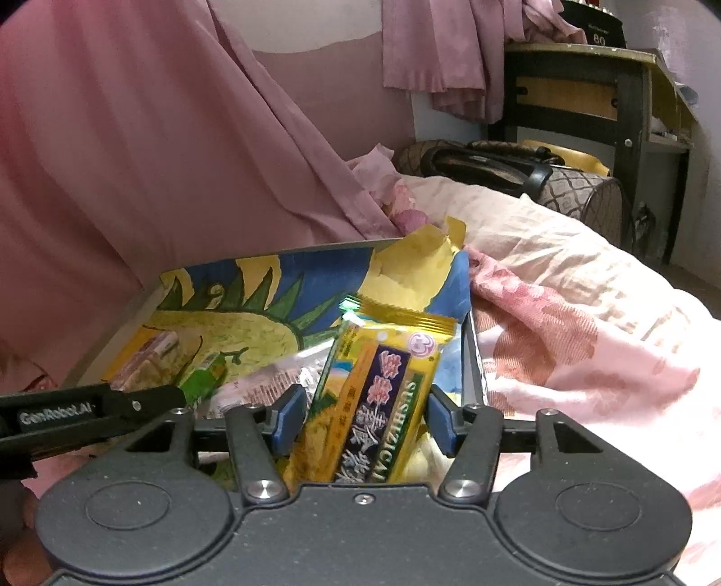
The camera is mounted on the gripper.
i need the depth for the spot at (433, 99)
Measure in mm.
540 millimeters.

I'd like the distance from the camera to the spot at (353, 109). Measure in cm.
48.7 centimeters.

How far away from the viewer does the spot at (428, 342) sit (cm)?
12.3 centimeters.

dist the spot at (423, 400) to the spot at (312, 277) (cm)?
23.3 centimeters.

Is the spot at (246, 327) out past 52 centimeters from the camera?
No.

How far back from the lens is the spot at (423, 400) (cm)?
11.6 centimeters.

